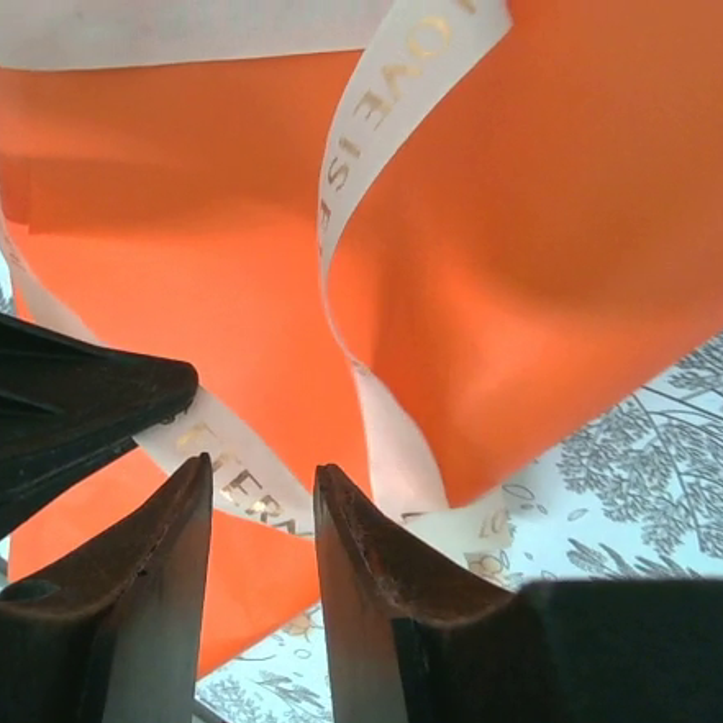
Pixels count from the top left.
- In 3D, how far are the fingertips from the paper at (561, 245)? A rough figure will do. Tell me briefly.
- 10 centimetres, roughly.
